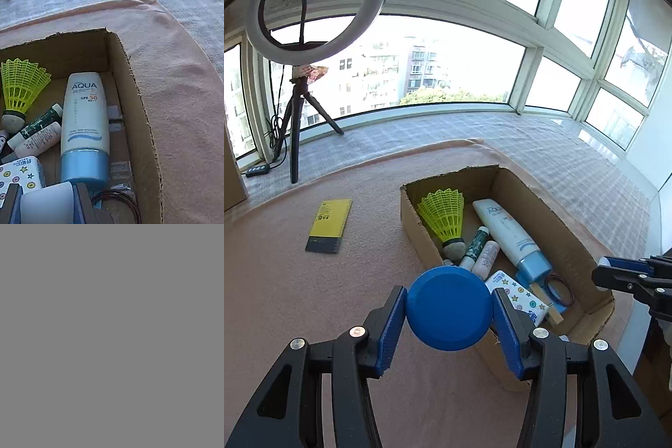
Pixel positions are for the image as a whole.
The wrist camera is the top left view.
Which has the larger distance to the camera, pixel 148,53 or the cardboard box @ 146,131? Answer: pixel 148,53
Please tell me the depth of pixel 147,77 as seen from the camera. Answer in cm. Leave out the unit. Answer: 31.2
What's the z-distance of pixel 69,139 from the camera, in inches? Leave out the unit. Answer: 8.6
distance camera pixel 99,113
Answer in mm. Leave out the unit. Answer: 238
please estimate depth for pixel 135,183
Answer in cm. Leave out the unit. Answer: 22.3
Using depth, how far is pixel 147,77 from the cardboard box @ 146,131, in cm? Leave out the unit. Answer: 13.4
